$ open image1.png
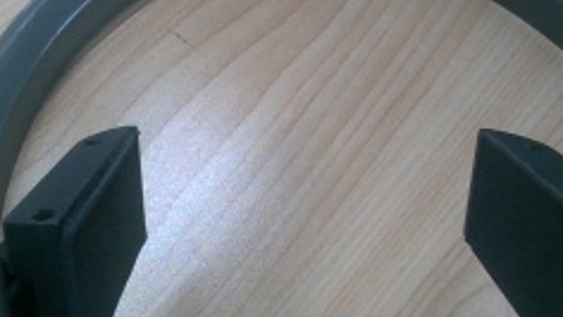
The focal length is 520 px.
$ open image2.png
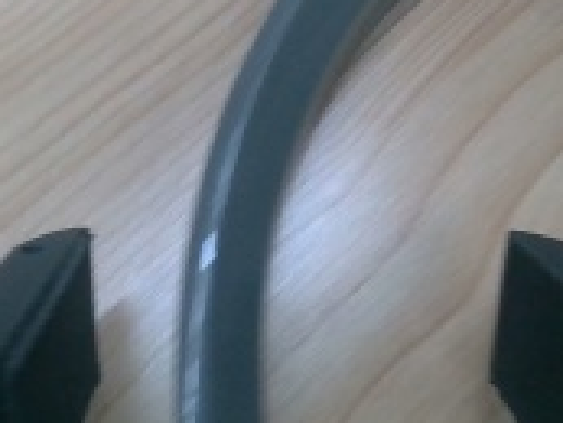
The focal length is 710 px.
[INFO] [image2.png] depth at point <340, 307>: 12.0 cm.
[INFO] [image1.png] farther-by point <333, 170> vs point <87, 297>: 10.0 cm.
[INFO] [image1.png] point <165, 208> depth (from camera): 16.2 cm.
